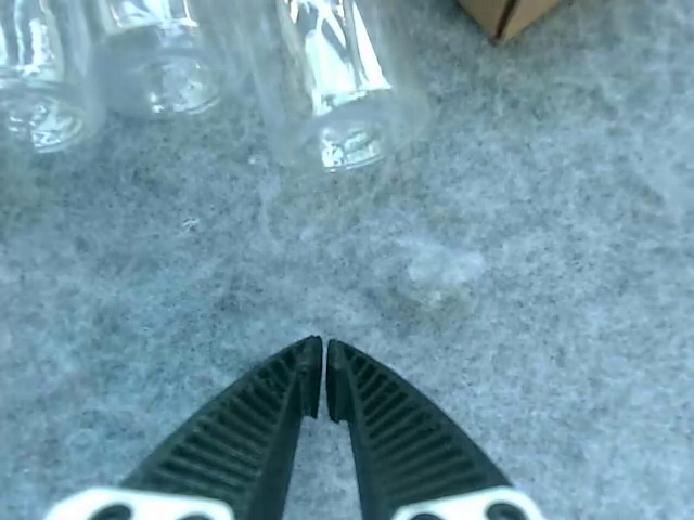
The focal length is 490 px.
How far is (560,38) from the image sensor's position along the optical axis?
145 millimetres

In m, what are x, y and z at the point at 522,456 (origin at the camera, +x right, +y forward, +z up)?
(0.042, 0.128, -0.051)

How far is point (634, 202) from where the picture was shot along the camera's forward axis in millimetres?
136

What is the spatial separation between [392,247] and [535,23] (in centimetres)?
8.0

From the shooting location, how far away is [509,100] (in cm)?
14.3

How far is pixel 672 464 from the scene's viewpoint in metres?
0.125

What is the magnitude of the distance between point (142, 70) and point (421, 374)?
124mm

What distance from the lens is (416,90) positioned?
146mm

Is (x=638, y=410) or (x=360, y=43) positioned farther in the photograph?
(x=360, y=43)

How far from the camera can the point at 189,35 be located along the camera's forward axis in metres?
0.153

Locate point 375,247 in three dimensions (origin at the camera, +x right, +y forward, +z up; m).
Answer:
(0.005, 0.139, 0.004)

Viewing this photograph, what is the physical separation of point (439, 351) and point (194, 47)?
11.8cm

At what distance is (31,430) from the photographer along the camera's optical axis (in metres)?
0.137

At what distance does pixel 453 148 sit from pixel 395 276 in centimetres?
4.1

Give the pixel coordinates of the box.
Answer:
(504, 14)

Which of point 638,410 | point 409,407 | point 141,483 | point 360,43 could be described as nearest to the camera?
point 141,483

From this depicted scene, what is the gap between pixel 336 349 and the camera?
0.396ft
